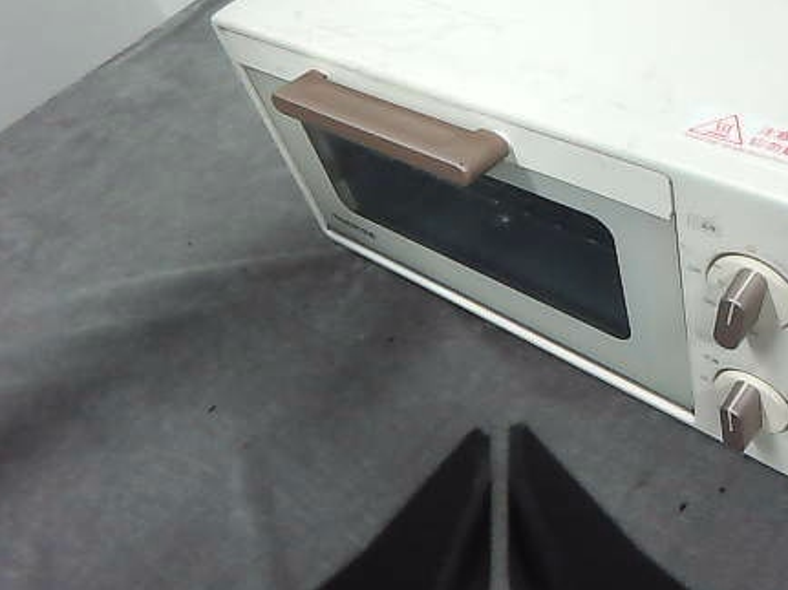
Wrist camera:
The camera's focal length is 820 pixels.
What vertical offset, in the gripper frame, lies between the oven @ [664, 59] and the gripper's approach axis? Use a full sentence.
In the gripper frame, the vertical correction needed to align with the oven is 25 mm up.
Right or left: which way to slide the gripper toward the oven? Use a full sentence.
The side of the gripper that the oven is on is the right.
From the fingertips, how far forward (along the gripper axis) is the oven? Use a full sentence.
Ignoring sideways offset, the oven is ahead of the fingertips along the gripper's pointing direction by 246 mm.
